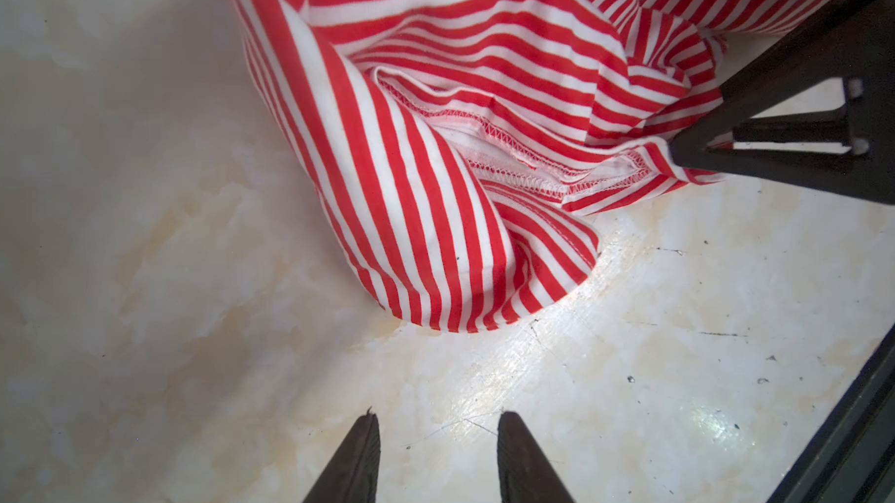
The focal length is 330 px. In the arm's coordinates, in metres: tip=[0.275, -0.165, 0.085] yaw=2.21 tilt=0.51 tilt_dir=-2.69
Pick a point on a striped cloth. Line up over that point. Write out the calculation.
Striped cloth: pixel (480, 100)
Where the gripper would land: (412, 363)
Error right in the picture ≈ 0.031 m
Error up in the picture ≈ 0.122 m
Picture right, in the arm's axes = (cos(yaw), sin(yaw)) = (cos(2.21), sin(2.21)) = (-0.597, 0.803)
Picture up, in the arm's axes = (-sin(yaw), cos(yaw)) = (-0.803, -0.597)
Move = error right × picture right + error up × picture up = 0.031 × (-0.597, 0.803) + 0.122 × (-0.803, -0.597) = (-0.116, -0.048) m
Target = tip + move = (0.275, -0.165) + (-0.116, -0.048) = (0.159, -0.213) m
Length of the move = √((-0.116)² + (-0.048)²) = 0.126 m
Lined up before moving (within 0.02 m)? 0.126 ≥ 0.02, so no
